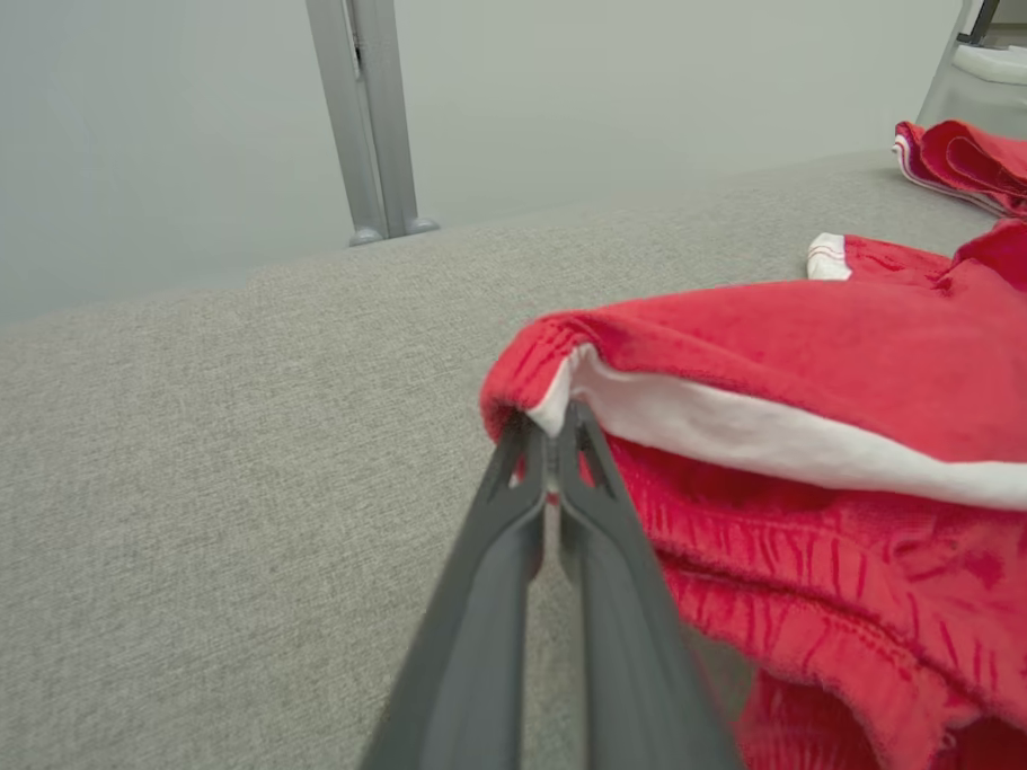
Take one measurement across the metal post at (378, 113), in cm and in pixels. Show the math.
Real span ≈ 7.8 cm
Endpoints: (332, 122), (405, 109)
Apparent span = √((405 − 332)² + (122 − 109)²) = 74 px
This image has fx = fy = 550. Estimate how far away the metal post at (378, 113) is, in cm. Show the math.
Distance = focal length × real span / apparent span = 550 × 7.8 / 74 = 58.0 cm
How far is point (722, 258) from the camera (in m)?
0.315
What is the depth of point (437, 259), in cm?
33.0
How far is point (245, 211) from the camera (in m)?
0.579
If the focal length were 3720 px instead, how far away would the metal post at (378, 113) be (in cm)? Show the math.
Distance = focal length × real span / apparent span = 3720 × 7.8 / 74 = 392.1 cm
